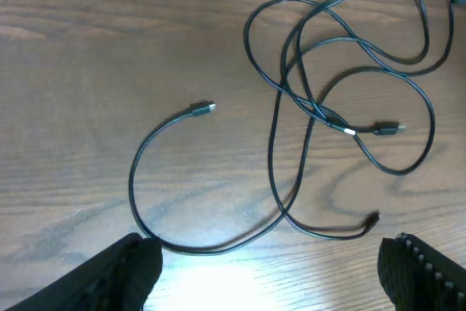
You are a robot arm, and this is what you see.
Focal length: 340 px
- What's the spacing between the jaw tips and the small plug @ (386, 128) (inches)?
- 14.7 in from the fingertips.
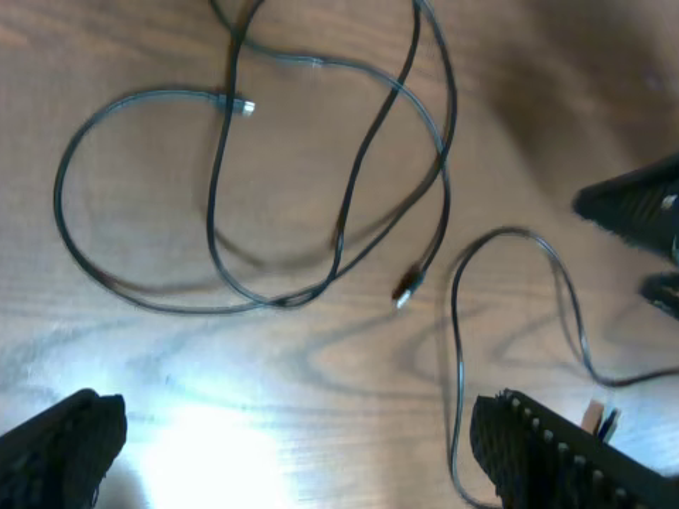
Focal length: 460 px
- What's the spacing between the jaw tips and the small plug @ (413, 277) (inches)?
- 12.2 in from the fingertips.
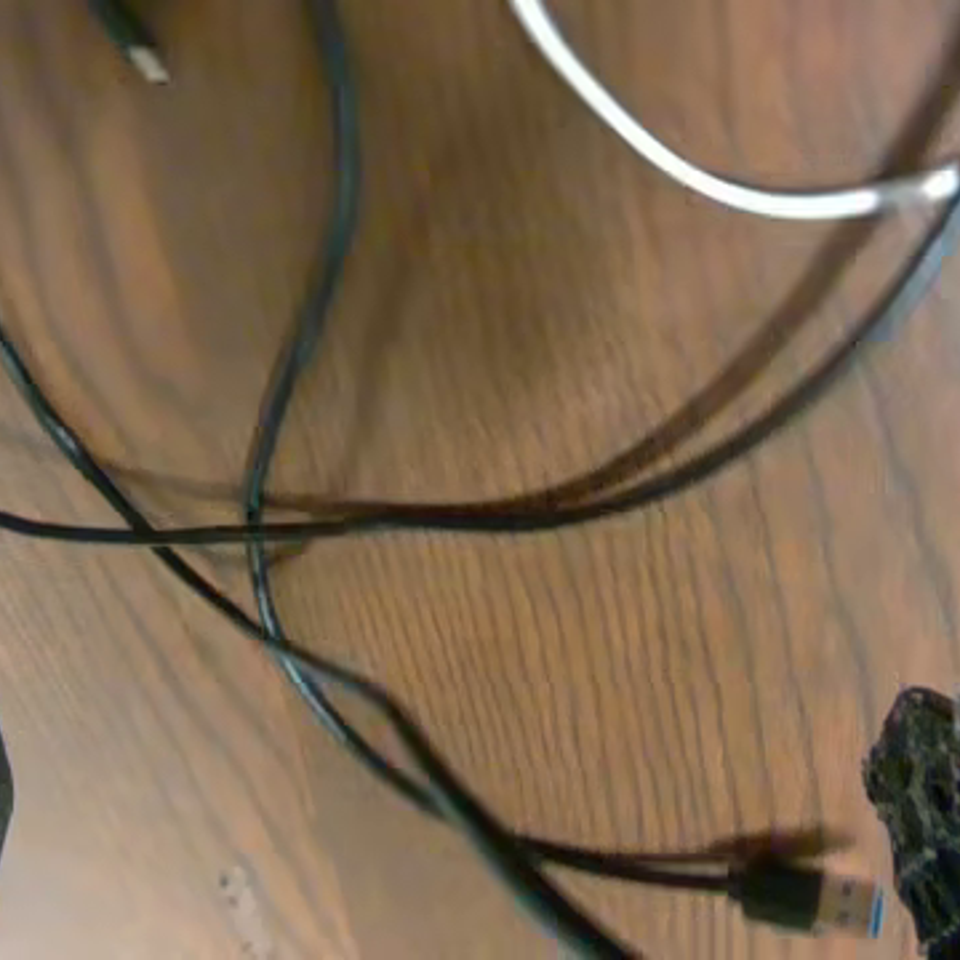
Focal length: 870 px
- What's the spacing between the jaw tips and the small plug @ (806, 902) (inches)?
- 6.5 in from the fingertips.
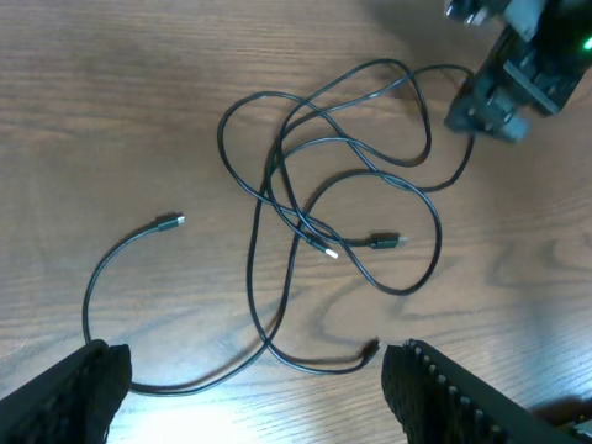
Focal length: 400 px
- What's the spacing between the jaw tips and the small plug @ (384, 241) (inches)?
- 14.8 in from the fingertips.
